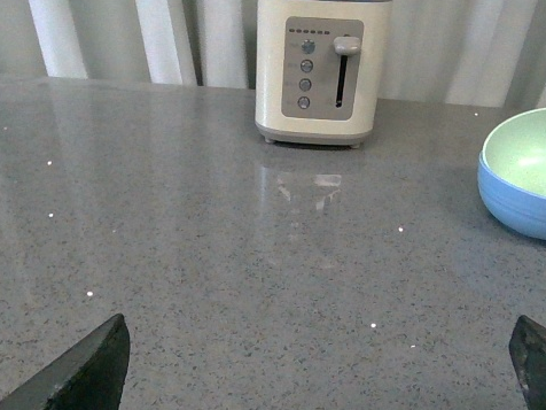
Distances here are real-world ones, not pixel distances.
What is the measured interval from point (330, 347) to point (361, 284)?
0.250 ft

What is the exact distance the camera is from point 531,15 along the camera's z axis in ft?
2.371

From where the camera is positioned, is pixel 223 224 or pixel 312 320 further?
pixel 223 224

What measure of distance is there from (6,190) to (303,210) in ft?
1.036

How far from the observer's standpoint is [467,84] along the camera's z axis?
31.18 inches

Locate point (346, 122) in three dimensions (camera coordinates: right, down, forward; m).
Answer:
(0.091, -0.101, 0.573)

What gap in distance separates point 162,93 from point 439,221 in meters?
0.573

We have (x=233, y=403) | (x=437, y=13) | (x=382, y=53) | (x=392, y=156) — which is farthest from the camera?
(x=437, y=13)

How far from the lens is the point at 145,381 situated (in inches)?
10.56

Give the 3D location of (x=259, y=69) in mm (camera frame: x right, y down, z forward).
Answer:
(-16, -164, 567)

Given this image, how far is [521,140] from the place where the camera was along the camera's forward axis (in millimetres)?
461

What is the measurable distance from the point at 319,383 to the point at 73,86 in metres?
0.781

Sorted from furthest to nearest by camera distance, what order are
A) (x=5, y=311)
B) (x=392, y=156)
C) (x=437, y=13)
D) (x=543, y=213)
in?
(x=437, y=13) > (x=392, y=156) > (x=543, y=213) > (x=5, y=311)

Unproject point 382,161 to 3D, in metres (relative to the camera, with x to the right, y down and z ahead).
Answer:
(0.140, -0.055, 0.588)

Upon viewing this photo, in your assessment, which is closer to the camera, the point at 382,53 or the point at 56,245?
the point at 56,245

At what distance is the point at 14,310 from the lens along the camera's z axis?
320mm

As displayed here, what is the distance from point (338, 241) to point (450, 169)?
9.33 inches

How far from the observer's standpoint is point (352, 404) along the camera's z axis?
25.8cm

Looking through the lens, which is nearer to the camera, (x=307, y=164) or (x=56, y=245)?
(x=56, y=245)

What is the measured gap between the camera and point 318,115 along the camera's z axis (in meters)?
0.572

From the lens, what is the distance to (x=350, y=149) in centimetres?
62.0

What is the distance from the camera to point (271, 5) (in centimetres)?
52.0

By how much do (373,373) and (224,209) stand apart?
0.779ft
